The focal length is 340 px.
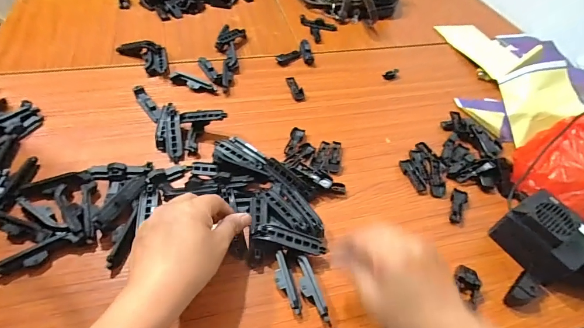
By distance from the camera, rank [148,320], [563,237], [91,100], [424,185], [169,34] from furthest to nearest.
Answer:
[169,34] → [91,100] → [424,185] → [563,237] → [148,320]

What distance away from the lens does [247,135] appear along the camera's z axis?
0.473 meters

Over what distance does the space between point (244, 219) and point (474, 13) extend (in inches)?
29.44

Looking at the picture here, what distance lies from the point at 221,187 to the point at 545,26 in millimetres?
776

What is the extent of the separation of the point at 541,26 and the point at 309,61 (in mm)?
539

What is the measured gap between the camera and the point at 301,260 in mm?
342

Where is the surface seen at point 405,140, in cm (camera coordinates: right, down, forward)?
(16.1, -3.3, 48.6)

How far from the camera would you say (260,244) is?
1.115 feet

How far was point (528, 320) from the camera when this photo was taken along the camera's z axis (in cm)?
33.6

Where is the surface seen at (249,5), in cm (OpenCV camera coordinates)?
(-9.1, -33.8, 72.4)

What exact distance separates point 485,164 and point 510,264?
13.2cm

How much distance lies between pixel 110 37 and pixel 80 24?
7.8cm

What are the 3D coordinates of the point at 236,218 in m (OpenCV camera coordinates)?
(-0.054, 0.053, 0.328)

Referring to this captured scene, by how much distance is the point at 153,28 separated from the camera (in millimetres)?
634

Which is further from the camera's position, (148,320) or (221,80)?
(221,80)

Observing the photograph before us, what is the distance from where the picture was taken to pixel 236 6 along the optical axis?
0.722 meters

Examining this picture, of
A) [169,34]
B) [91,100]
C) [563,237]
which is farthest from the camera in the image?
[169,34]

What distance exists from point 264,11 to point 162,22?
20.5 cm

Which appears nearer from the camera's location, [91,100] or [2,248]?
[2,248]

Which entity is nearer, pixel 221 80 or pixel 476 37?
pixel 221 80

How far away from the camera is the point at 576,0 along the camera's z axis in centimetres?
65.4

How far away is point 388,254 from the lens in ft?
0.812

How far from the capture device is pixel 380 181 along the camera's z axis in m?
0.438
